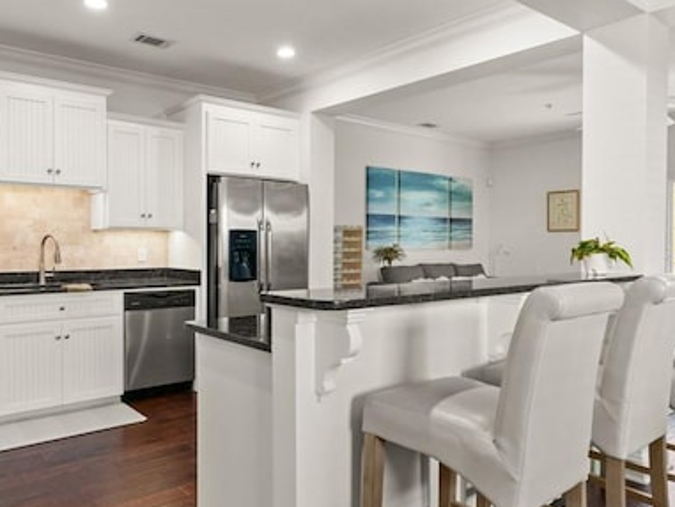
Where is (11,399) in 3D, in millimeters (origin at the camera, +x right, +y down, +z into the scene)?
(-2239, 1005, 3750)

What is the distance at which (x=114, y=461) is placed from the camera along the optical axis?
126 inches

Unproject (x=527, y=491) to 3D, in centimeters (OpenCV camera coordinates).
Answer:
(50, 63, 159)

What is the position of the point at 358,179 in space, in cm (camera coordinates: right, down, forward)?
(24, -91, 716)

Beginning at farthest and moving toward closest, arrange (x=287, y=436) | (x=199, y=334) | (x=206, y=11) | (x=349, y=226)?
(x=349, y=226)
(x=206, y=11)
(x=199, y=334)
(x=287, y=436)

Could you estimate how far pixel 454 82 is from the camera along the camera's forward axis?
4488 millimetres

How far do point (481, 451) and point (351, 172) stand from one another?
18.6ft

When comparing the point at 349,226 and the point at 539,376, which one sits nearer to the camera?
the point at 539,376

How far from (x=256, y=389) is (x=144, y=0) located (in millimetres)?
2732

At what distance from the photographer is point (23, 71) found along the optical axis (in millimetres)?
4428

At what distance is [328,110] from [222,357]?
360 cm

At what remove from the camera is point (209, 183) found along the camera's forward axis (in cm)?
485

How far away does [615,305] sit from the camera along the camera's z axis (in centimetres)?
172

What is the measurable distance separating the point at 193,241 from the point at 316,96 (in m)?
1.77

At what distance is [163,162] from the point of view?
491cm

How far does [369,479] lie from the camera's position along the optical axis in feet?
6.23

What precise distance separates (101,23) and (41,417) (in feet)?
9.24

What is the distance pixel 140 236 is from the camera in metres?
5.14

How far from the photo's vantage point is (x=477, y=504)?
7.60 ft

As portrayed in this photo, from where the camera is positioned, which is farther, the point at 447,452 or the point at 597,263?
the point at 597,263

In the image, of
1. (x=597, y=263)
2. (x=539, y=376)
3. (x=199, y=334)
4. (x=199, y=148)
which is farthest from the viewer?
(x=199, y=148)

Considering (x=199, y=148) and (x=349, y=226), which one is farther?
(x=349, y=226)

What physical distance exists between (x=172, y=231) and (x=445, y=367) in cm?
351
